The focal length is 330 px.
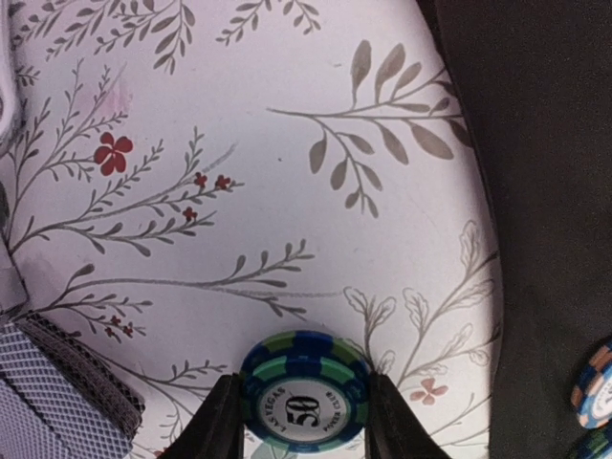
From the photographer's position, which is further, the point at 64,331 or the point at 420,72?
the point at 64,331

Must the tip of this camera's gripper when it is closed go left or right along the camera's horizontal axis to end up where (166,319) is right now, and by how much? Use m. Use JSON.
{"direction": "left", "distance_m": 0.044}

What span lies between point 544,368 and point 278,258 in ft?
0.332

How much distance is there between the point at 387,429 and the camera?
6.7 centimetres

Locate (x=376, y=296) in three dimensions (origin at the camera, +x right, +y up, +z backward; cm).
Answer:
(2.0, -2.0, -8.9)

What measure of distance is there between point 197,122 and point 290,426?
8.1 centimetres

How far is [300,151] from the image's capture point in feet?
0.273

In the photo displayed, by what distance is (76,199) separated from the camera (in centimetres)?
9.1

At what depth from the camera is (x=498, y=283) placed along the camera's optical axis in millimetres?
85

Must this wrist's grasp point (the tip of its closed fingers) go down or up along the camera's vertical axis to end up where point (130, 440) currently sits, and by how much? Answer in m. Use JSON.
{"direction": "down", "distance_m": 0.022}

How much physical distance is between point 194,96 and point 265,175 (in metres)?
0.031

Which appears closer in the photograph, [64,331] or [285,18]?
[285,18]

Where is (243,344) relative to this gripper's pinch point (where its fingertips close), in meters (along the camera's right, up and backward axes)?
(-0.019, 0.015, 0.000)

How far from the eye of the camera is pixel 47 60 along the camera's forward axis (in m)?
0.083

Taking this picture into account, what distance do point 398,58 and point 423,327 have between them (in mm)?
76

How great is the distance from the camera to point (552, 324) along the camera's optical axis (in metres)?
0.083

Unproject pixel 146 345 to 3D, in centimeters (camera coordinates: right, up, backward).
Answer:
(-5.4, -4.1, -9.8)

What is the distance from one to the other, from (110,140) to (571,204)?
14.1cm

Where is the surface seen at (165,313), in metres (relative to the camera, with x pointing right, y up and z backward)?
(-0.044, -0.028, -0.095)

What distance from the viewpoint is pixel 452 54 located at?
0.230ft

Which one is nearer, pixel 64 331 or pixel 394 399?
pixel 394 399

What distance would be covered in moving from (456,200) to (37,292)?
0.153 meters

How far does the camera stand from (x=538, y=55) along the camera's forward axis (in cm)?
6.2

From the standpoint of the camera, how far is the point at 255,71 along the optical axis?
8.0 cm

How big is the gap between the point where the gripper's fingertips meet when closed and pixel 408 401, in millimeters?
35
